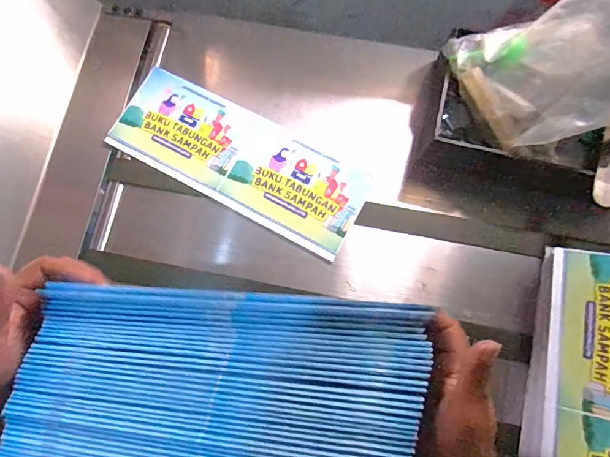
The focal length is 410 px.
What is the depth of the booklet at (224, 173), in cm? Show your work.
Edges: (129, 101), (354, 221)
True span ~ 29.8 cm
Span in the image = sqrt((354 - 129)**2 + (221 - 101)**2) = 255 px
Depth = focal length * true span / span in the image = 410 * 29.8 / 255 = 47.9 cm
